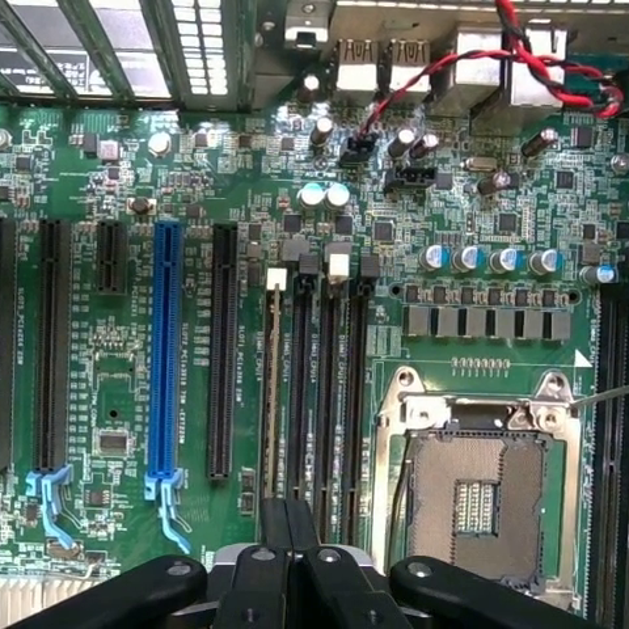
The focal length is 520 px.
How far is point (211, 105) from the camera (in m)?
0.186
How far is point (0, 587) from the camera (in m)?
0.184
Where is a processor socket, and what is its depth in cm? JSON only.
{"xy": [480, 489], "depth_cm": 19.2}
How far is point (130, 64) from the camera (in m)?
0.161
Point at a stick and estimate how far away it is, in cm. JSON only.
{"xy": [274, 380], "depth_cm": 18.7}
